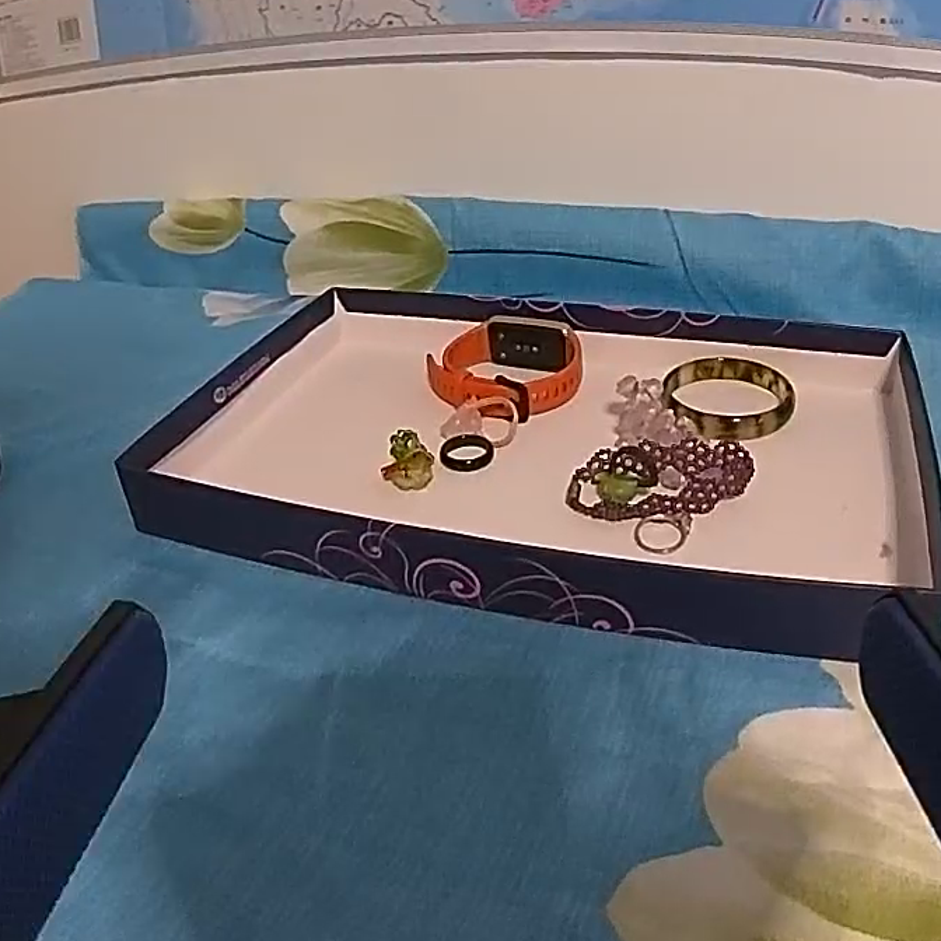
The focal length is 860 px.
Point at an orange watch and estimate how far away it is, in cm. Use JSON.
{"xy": [514, 343], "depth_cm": 41.9}
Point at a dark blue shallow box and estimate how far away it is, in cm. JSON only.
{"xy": [265, 464], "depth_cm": 35.6}
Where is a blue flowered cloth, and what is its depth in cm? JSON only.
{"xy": [436, 906], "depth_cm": 17.8}
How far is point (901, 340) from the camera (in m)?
0.369
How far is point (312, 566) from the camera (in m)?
0.290
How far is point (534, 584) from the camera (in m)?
0.260
